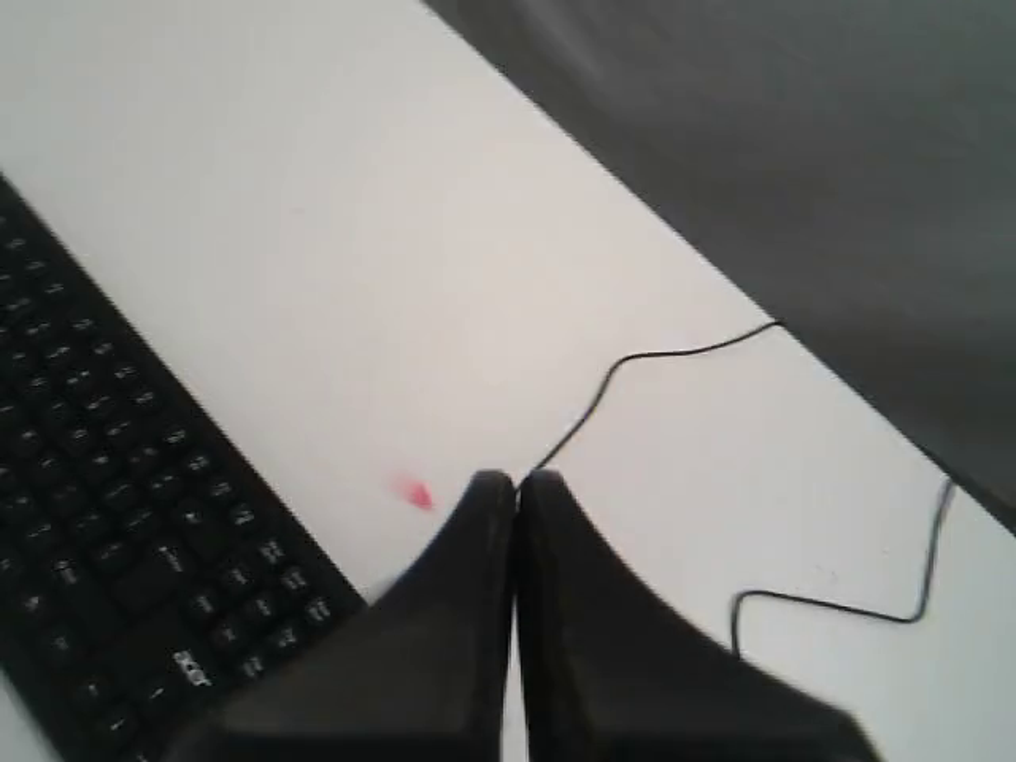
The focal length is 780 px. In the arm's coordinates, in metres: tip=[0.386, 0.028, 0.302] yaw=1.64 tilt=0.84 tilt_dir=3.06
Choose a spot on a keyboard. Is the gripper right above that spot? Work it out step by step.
Keyboard: at (164, 583)
Going straight down, the gripper lands at: (383, 695)
Gap right in the picture ≈ -0.110 m
Gap up in the picture ≈ 0.046 m
Picture right, in the arm's axes = (cos(yaw), sin(yaw)) = (cos(1.64), sin(1.64)) = (-0.069, 0.998)
Picture up, in the arm's axes = (-sin(yaw), cos(yaw)) = (-0.998, -0.069)
Move = gap right × picture right + gap up × picture up = -0.110 × (-0.069, 0.998) + 0.046 × (-0.998, -0.069) = (-0.038, -0.113) m
Goal = tip + move = (0.386, 0.028) + (-0.038, -0.113) = (0.348, -0.085) m
Distance to move = √((-0.038)² + (-0.113)²) = 0.119 m
Lined up (within 0.02 m)? 0.119 ≥ 0.02, so no
